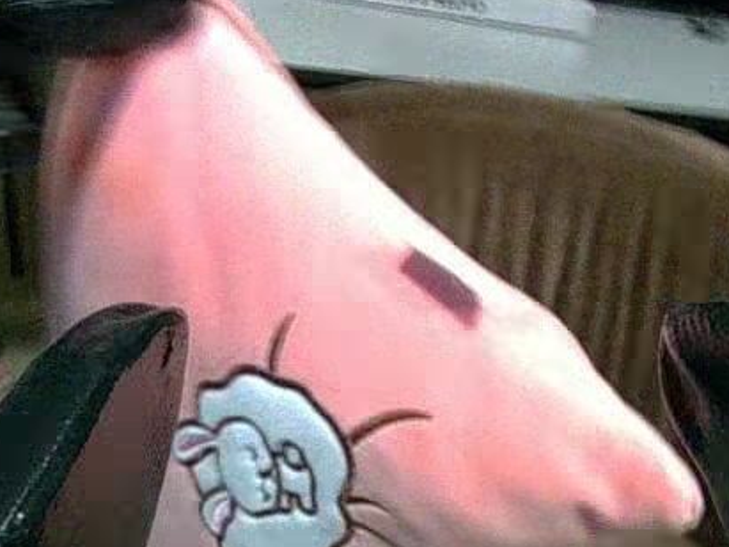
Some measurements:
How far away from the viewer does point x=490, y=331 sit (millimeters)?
250 mm
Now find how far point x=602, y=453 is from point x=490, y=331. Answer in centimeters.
5.4 cm
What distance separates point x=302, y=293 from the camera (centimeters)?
25.8 cm
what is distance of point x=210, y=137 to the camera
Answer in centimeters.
24.5 cm
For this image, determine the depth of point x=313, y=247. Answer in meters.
0.255 m
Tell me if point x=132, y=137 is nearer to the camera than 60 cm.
yes
